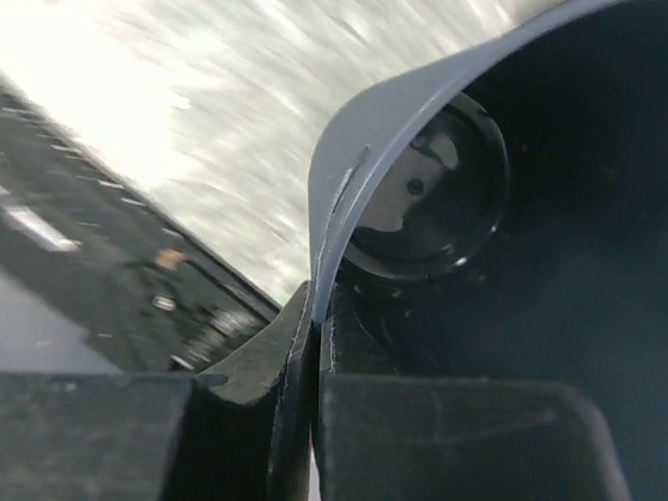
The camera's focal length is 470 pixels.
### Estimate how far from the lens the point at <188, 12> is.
13.4 in

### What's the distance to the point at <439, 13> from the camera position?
13.8 in

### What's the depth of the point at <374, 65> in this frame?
14.1 in

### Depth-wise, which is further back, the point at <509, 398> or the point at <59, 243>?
the point at <59, 243>

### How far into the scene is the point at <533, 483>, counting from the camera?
1.2 in

